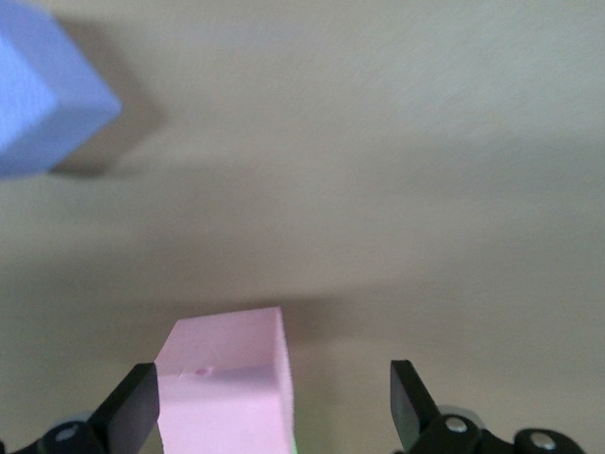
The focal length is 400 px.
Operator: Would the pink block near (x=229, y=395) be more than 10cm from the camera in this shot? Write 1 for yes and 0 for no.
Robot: 1
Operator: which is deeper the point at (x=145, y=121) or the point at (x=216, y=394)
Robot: point at (x=145, y=121)
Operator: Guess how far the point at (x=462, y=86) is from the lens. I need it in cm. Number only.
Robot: 20.6
